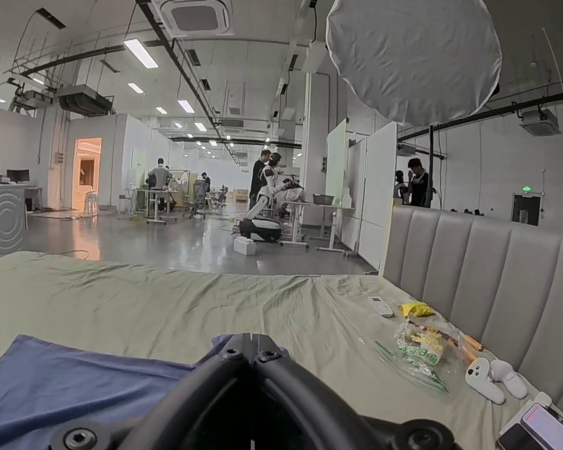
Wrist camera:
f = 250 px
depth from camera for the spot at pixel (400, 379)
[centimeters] 43.5 cm
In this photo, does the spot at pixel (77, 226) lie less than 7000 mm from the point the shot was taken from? yes
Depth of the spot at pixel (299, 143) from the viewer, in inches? 289.0 in
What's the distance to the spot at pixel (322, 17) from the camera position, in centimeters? 340.9 cm
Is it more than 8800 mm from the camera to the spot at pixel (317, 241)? no
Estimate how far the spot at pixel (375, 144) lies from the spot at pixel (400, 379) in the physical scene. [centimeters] 318.7 cm
